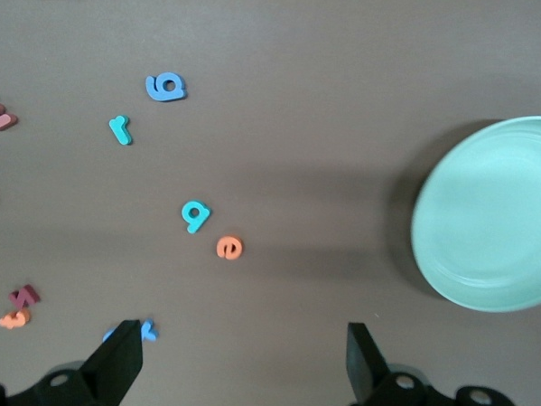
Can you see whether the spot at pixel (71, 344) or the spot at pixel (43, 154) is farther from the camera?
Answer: It would be the spot at pixel (71, 344).
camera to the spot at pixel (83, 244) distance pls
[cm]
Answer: Roughly 37.0 centimeters.
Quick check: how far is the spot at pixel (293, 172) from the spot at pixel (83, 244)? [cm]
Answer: ~23.5 centimeters
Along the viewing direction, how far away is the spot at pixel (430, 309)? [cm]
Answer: I'd say 39.2 centimeters.
